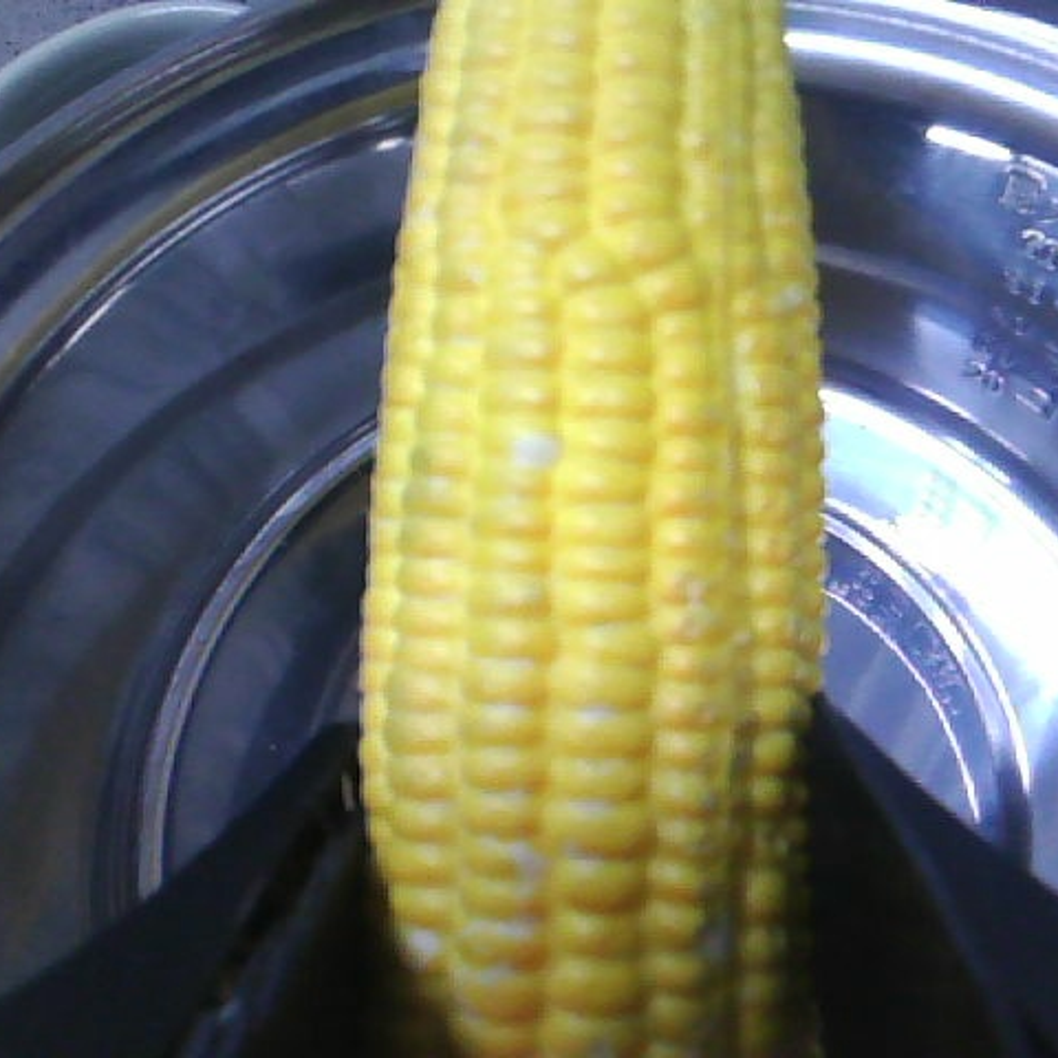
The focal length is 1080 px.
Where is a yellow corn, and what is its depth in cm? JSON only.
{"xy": [596, 605], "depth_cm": 8.9}
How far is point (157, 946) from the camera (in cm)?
6.8
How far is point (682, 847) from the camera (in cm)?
9.0
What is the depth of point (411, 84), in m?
0.182
